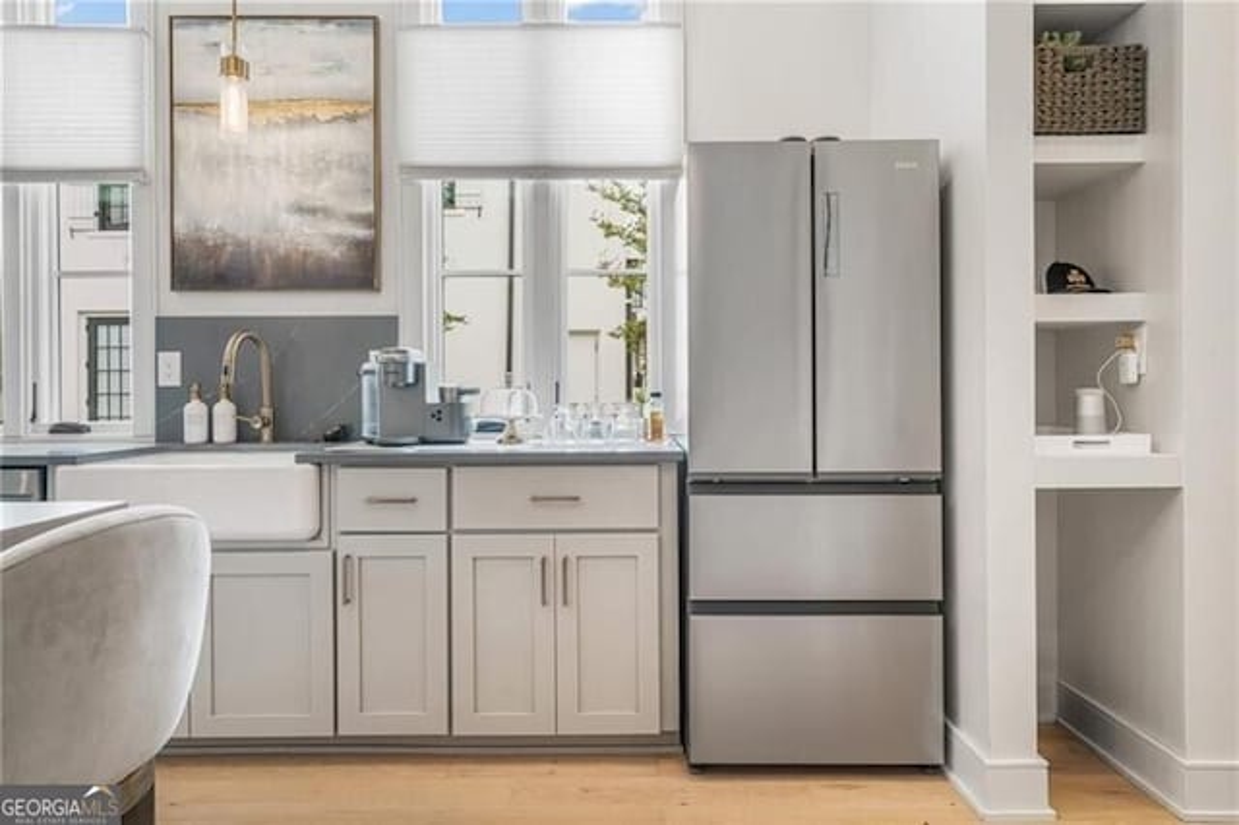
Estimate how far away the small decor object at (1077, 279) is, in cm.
243.8
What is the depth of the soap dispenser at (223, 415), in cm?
312.5
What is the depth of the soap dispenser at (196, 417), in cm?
313.1
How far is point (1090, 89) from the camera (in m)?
2.340
